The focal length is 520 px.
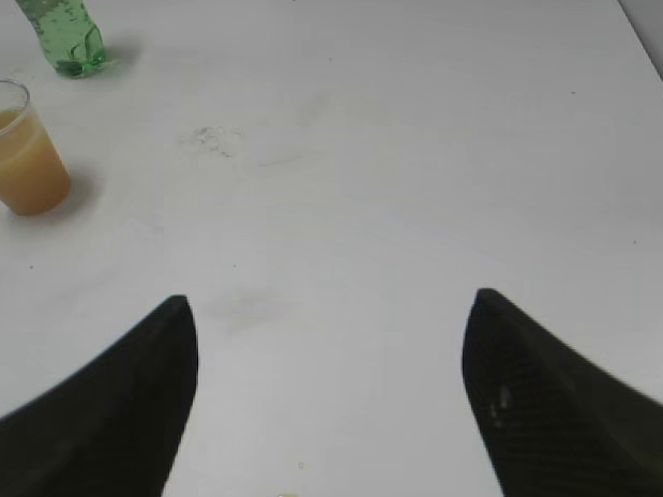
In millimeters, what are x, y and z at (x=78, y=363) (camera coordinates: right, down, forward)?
(-169, 77, 360)

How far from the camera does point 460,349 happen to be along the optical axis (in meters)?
0.352

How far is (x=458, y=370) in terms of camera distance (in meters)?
0.343

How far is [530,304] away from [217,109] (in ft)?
1.095

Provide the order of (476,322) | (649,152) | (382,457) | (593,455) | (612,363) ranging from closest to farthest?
(593,455) < (476,322) < (382,457) < (612,363) < (649,152)

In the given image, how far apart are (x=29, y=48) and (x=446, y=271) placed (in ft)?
1.720

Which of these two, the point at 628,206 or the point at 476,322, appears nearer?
the point at 476,322

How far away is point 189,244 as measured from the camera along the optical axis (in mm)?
413

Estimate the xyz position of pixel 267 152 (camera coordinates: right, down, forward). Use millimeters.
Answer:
(-58, -86, 469)

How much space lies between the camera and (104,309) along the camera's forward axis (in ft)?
1.256

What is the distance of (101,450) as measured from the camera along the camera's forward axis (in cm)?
7.3

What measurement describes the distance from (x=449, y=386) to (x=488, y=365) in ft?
0.793

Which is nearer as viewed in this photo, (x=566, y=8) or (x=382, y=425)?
(x=382, y=425)

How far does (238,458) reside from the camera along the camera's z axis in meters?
0.320

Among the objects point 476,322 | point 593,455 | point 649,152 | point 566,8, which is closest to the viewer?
point 593,455

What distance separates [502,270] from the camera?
15.17 inches

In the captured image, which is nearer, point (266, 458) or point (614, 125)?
point (266, 458)

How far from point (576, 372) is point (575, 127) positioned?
440mm

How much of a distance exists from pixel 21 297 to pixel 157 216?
11.2cm

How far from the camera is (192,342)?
0.118m

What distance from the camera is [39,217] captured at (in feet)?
1.435

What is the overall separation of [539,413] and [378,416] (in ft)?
0.829

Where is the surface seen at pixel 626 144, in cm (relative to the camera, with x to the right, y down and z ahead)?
(25.6, -9.1, 45.3)
